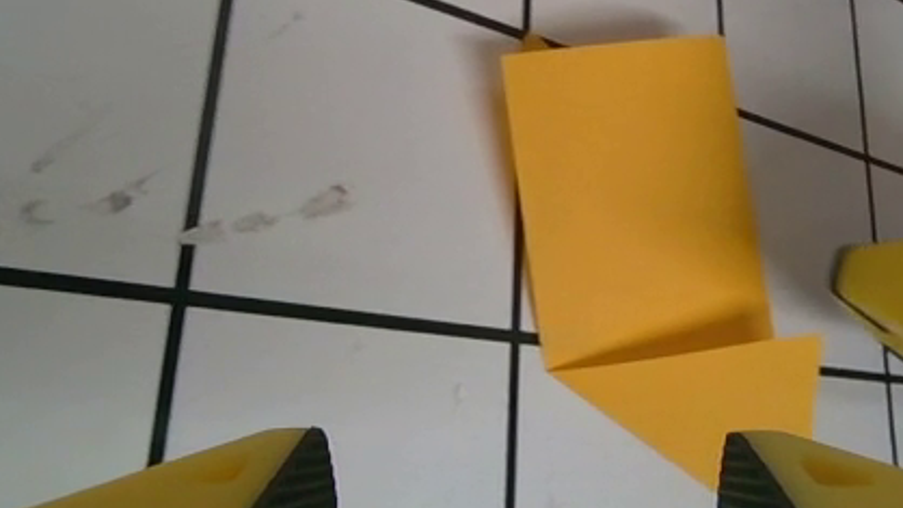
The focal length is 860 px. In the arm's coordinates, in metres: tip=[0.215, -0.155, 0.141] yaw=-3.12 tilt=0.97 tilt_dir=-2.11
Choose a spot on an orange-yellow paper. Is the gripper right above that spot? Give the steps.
Orange-yellow paper: at (644, 264)
Where the gripper would land: (167, 446)
Error right in the image ≈ 0.138 m
Error up in the image ≈ 0.055 m
Image right, in the arm's axes = (cos(yaw), sin(yaw)) = (cos(-3.12), sin(-3.12)) = (-1.000, -0.022)
Image up, in the arm's axes = (-sin(yaw), cos(yaw)) = (0.022, -1.000)
Move = error right × image right + error up × image up = 0.138 × (-1.000, -0.022) + 0.055 × (0.022, -1.000) = (-0.137, -0.058) m
Goal = tip + move = (0.215, -0.155) + (-0.137, -0.058) = (0.078, -0.213) m
Distance to move = √((-0.137)² + (-0.058)²) = 0.149 m
Lined up (within 0.02 m)? 0.149 ≥ 0.02, so no
